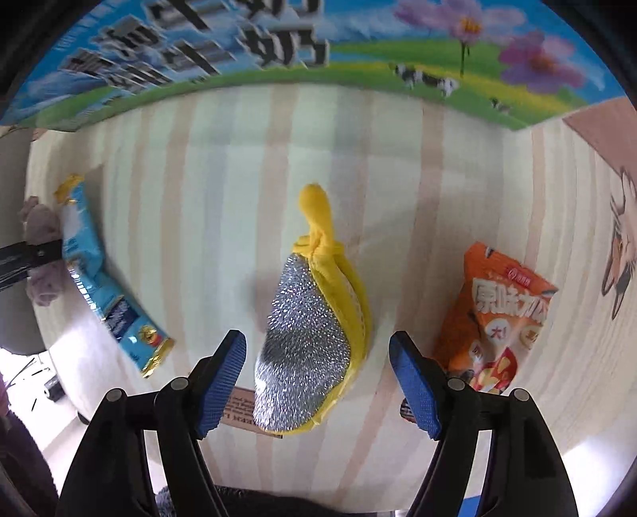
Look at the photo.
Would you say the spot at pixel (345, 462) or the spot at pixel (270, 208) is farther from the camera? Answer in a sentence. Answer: It's the spot at pixel (345, 462).
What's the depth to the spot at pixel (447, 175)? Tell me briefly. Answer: About 12.8 cm from the camera.
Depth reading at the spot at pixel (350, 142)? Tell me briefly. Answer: Close to 12.9 cm.
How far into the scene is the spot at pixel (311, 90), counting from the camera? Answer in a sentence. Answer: It's about 12.0 cm away.
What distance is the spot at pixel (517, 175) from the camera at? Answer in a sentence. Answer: It's 12.0 cm away.
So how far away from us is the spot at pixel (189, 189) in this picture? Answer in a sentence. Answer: I'd estimate 14.5 cm.
